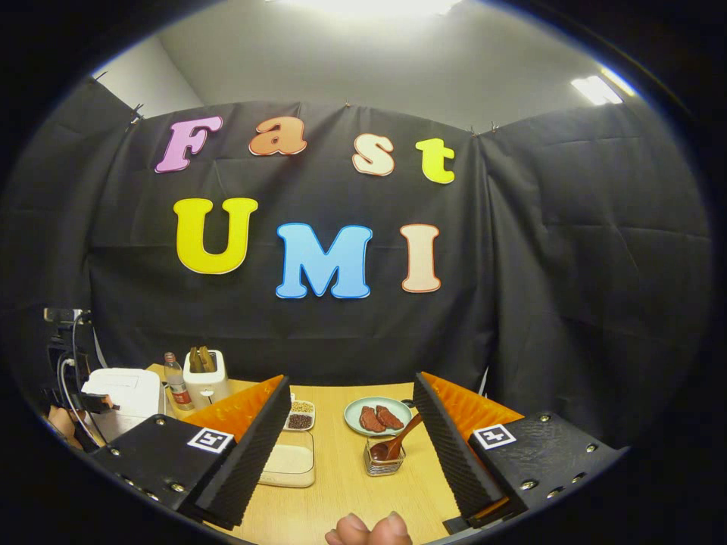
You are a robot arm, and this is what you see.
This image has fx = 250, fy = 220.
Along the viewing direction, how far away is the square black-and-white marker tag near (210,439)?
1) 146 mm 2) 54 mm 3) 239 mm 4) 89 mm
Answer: 2)
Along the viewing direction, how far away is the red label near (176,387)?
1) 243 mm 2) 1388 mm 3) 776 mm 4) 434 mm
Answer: 4)
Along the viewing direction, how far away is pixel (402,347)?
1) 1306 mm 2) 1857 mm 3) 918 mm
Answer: 3)
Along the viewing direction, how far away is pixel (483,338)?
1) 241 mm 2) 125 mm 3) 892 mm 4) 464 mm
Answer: 3)
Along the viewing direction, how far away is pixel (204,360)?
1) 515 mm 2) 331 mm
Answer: 1)
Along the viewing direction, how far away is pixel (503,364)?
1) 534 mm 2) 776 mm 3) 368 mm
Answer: 2)
